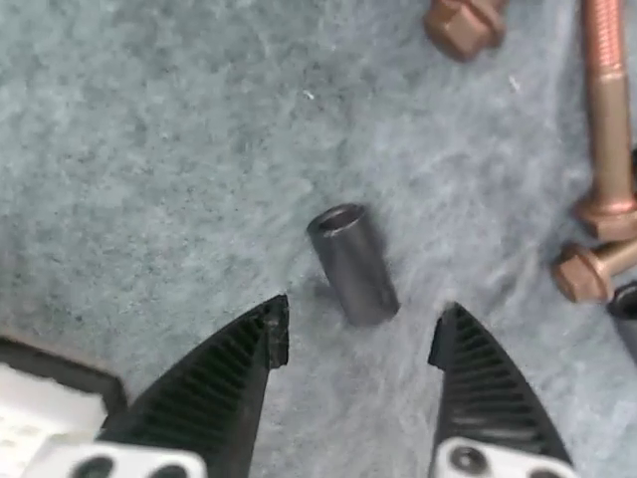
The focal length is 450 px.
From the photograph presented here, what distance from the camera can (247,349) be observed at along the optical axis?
10.7 cm

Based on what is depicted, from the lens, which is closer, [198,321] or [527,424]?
[527,424]

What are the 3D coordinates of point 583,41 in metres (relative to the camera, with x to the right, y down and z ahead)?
(0.072, -0.056, 0.127)

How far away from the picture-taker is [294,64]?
4.97 inches

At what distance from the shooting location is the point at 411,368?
0.17 meters

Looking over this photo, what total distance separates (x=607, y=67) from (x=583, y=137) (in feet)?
0.07

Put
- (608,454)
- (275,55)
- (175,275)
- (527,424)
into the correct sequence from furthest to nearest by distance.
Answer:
(608,454) > (175,275) > (275,55) > (527,424)

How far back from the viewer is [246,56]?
0.12 m

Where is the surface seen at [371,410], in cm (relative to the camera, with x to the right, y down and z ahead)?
(1.7, 6.5, 17.0)

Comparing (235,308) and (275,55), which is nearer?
(275,55)

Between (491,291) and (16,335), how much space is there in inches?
6.33

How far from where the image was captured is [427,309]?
0.16 m

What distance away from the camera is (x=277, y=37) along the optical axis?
0.12 metres

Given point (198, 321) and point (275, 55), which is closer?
point (275, 55)

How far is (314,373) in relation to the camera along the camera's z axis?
0.535 ft

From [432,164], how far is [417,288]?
42 millimetres

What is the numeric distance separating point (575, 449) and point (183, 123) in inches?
7.65

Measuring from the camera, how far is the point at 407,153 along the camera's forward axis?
5.40 inches

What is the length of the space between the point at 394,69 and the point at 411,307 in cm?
7.8

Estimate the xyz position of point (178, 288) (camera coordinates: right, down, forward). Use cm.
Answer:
(-4.9, 1.6, 14.8)

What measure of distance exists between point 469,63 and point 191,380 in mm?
112

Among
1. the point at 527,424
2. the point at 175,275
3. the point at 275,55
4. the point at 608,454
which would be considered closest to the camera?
the point at 527,424

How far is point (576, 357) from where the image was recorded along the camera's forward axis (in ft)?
0.55
